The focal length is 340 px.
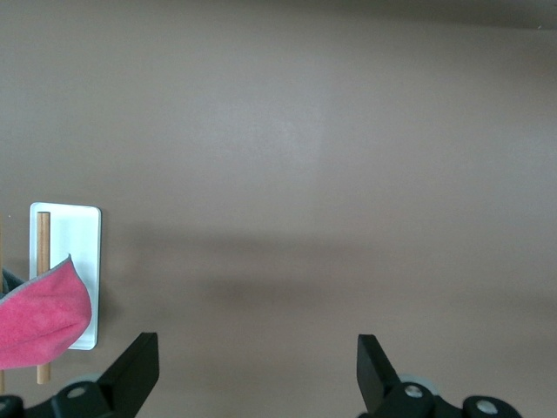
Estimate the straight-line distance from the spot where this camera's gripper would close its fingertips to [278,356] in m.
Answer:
0.455

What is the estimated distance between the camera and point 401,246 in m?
0.568

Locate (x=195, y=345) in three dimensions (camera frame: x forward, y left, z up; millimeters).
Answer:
(571, 146, -225)

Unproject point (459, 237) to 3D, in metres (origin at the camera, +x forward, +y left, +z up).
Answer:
(0.571, -0.304, -0.042)

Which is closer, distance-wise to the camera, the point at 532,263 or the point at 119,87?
the point at 119,87

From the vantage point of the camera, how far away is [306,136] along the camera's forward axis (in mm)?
542

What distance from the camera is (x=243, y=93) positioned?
0.530 m

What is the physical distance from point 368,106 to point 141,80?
360 millimetres

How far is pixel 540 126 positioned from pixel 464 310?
0.334 m

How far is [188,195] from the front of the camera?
21.40 inches

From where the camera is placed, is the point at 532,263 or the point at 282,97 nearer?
the point at 282,97

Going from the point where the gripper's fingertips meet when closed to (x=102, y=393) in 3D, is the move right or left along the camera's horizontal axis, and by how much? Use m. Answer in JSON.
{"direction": "left", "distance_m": 0.046}

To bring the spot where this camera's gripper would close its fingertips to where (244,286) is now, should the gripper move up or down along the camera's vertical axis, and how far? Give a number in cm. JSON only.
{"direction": "down", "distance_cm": 6.2}

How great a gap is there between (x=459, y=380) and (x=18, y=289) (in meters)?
0.705

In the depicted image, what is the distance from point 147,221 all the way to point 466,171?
533 mm

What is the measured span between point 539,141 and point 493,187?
0.348 feet

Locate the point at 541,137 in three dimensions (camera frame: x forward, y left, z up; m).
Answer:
(0.559, -0.435, 0.126)

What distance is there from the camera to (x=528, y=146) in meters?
0.559

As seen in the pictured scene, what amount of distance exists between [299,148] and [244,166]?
0.094 metres

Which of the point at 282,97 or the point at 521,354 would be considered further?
the point at 521,354

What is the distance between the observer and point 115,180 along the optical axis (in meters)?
0.536

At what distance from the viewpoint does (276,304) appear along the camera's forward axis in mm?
569

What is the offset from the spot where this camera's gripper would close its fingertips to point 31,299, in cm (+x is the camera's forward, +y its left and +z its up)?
(25.9, 30.6, -4.7)

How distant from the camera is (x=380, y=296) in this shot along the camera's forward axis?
57.6 cm

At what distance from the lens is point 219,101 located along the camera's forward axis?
53.0cm
